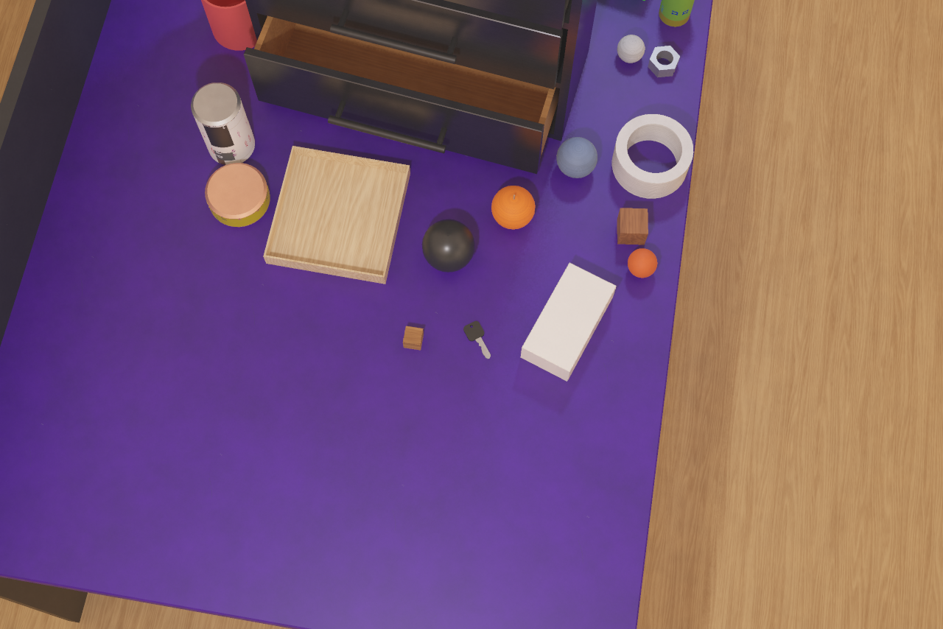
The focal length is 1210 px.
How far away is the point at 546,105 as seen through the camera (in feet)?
5.30

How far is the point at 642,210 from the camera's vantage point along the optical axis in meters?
1.65

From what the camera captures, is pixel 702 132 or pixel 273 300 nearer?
pixel 273 300

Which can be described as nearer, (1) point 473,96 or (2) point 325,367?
(2) point 325,367

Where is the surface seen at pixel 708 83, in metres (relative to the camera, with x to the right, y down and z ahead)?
(0.482, -0.470, 2.472)

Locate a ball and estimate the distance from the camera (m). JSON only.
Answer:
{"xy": [448, 245], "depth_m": 1.594}

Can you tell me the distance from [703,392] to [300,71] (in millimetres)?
1025

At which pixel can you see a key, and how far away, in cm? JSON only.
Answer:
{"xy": [477, 336], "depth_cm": 162.0}

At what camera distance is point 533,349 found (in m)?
1.57

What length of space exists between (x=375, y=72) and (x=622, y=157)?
379 millimetres

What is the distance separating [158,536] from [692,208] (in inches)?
50.31

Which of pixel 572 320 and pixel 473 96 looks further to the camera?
pixel 473 96

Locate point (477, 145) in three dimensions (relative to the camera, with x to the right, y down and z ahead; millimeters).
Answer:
(8, -231, 1663)

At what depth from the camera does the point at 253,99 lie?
174.6 cm

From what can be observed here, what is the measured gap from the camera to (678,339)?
2.28 meters

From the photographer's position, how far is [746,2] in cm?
253.8

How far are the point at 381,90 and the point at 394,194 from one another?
15.7 centimetres

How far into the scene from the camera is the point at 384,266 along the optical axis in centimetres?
163.0

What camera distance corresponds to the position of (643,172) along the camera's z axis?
1.65m
